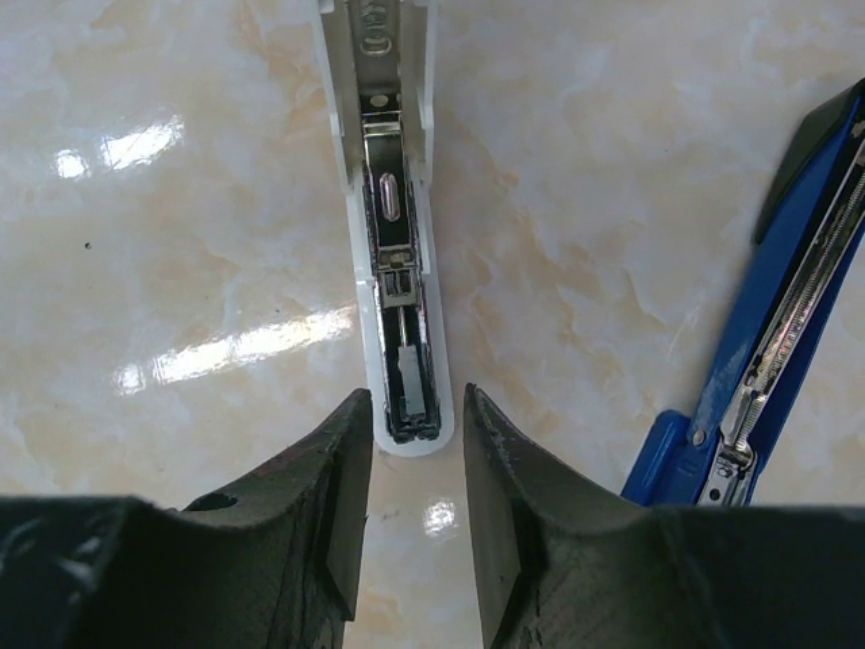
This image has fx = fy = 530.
Prompt: What is the Euclidean distance from the gripper fingertips to the blue stapler?
A. 6.1 centimetres
B. 10.4 centimetres
C. 2.0 centimetres
D. 3.5 centimetres
Response: B

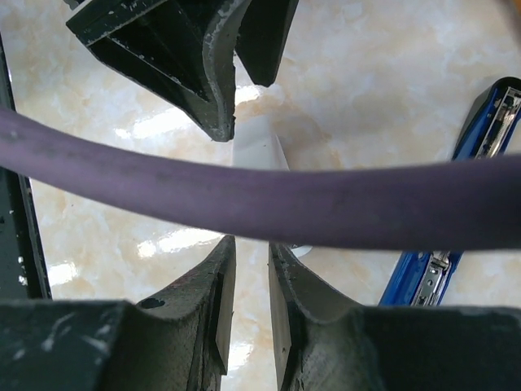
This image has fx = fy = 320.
Prompt: What is the Euclidean distance from the gripper fingertips to the blue stapler?
A. 5.5 centimetres
B. 3.4 centimetres
C. 14.3 centimetres
D. 8.9 centimetres
Response: C

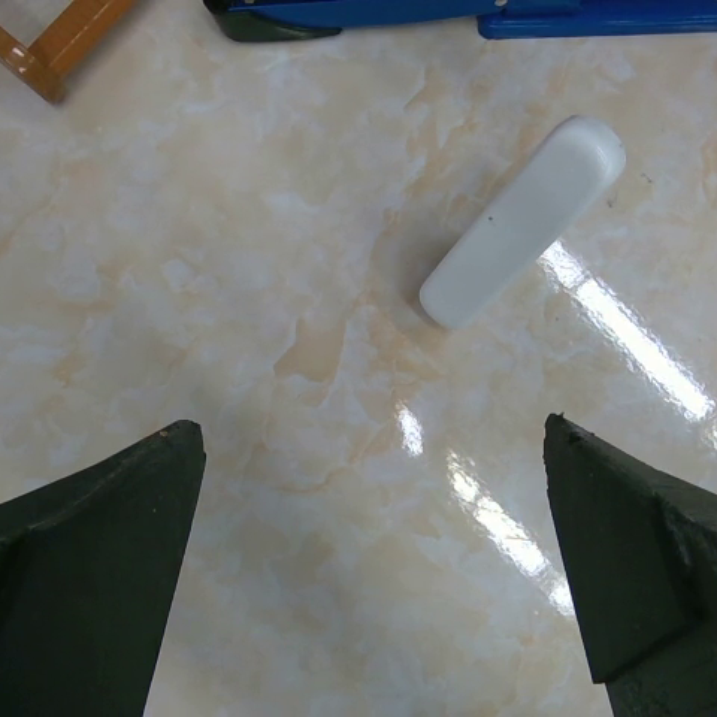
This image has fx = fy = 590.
Prompt: What is the Euclidean distance from the gripper fingertips to the blue stapler?
A. 23.7 centimetres
B. 43.2 centimetres
C. 13.0 centimetres
Response: A

